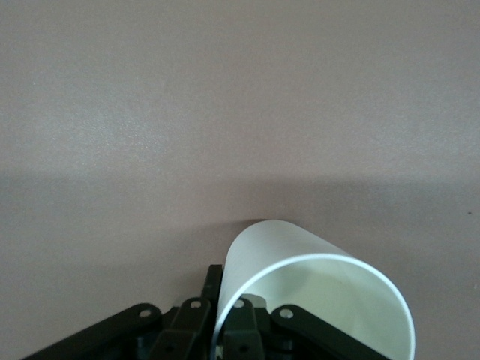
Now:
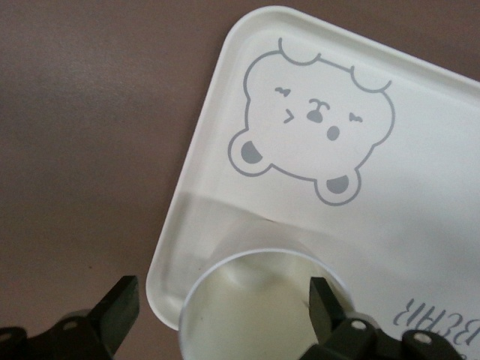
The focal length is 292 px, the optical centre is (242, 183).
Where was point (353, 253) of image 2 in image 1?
out of view
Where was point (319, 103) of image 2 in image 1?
out of view
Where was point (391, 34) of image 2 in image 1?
out of view
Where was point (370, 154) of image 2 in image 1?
out of view
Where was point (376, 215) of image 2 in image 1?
out of view
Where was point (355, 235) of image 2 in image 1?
out of view
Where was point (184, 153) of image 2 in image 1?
out of view
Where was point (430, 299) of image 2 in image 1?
out of view
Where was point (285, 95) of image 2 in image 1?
out of view
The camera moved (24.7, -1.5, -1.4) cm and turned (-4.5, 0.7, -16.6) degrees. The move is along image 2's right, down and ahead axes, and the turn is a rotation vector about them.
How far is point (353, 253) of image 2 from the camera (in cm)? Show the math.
Match in image 1: out of view, so can't triangulate
Depth ≈ 20.5 cm
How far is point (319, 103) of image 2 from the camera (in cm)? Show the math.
Match in image 1: out of view, so can't triangulate
Depth ≈ 19.0 cm
